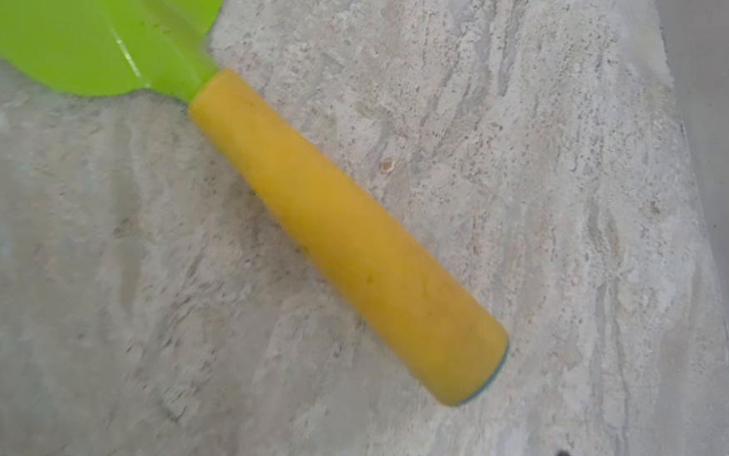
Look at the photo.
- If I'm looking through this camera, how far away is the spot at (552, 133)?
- Approximately 0.225 m
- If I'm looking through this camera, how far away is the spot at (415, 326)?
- Approximately 0.135 m
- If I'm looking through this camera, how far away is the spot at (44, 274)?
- Approximately 0.126 m
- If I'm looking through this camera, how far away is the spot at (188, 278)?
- Approximately 0.144 m
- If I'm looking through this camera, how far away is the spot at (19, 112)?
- Approximately 0.125 m
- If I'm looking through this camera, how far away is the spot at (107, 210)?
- Approximately 0.134 m
